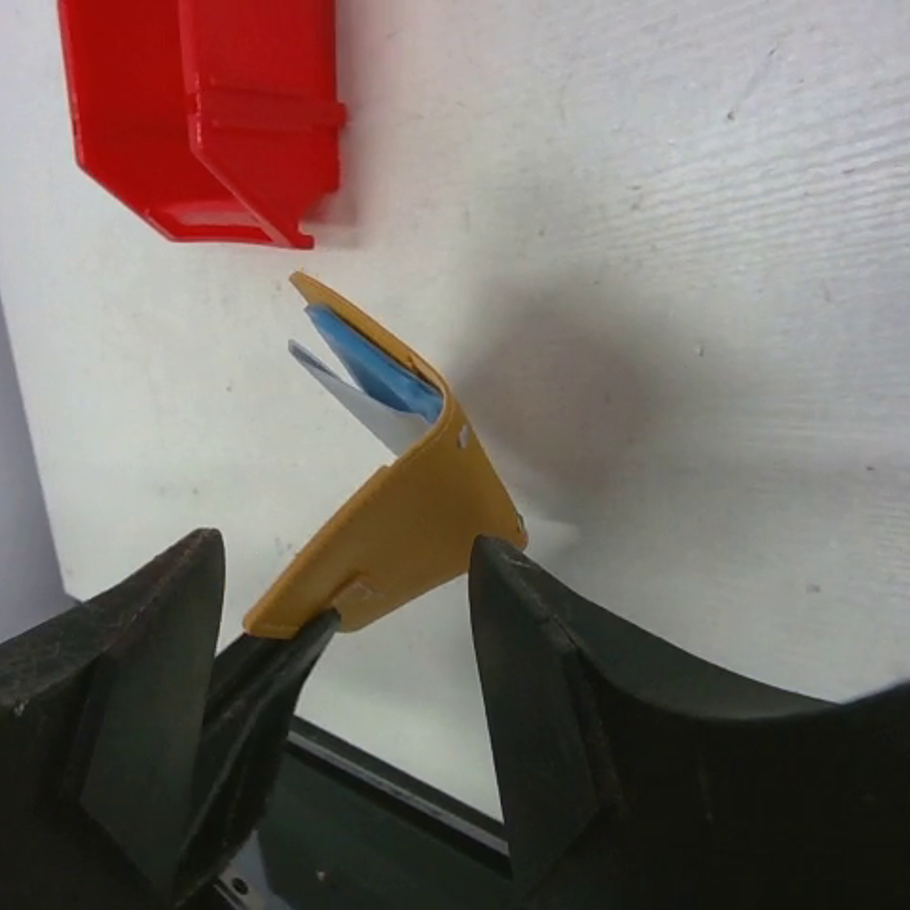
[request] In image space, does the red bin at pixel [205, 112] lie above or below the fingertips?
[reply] Above.
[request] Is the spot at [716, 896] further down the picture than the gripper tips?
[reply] Yes.
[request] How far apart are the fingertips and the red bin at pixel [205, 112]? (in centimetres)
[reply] 20.2 centimetres.
